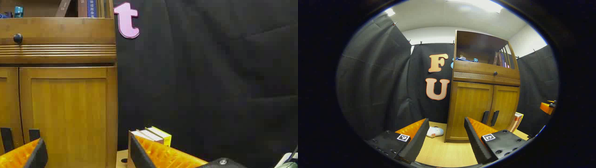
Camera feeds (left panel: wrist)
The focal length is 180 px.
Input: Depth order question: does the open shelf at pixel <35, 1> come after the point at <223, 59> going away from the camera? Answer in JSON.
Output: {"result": false}
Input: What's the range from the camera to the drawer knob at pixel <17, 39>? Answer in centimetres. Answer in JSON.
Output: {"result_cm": 33.6}
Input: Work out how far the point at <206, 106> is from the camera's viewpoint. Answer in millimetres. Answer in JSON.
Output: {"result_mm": 1171}
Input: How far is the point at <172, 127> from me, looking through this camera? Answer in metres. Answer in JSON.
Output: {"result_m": 1.356}
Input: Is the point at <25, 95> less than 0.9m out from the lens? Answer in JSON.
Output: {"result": true}
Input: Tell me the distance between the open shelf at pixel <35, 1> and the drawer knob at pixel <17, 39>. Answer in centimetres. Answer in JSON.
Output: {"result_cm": 58.7}
